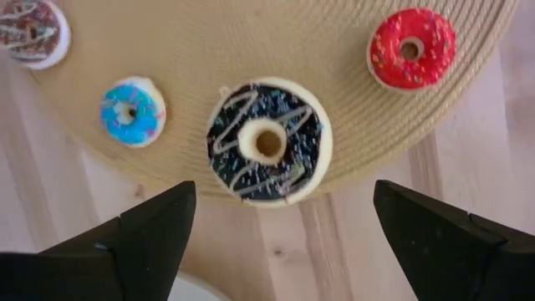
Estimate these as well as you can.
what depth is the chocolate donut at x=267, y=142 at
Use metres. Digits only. 0.176
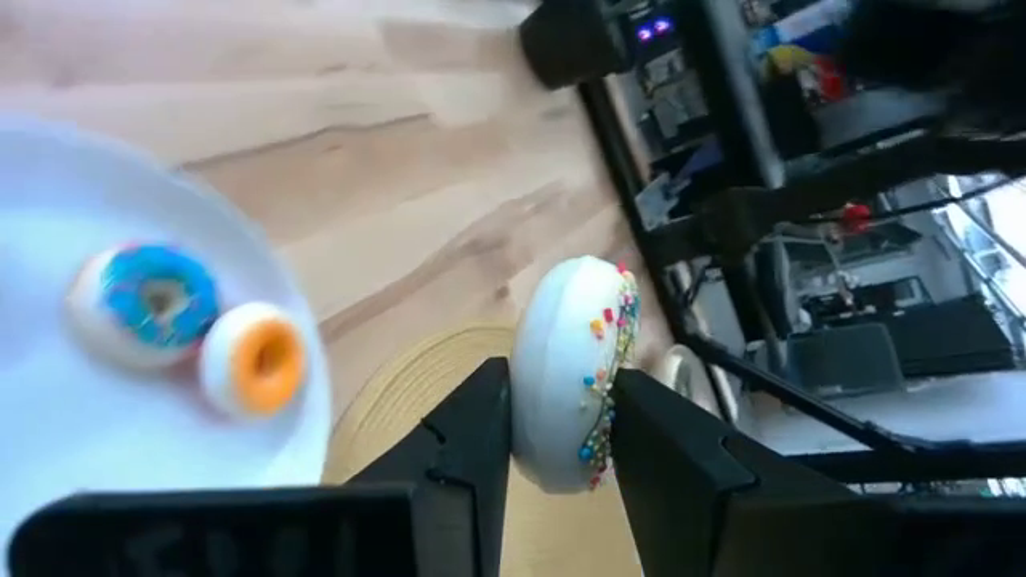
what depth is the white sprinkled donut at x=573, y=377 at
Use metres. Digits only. 0.092
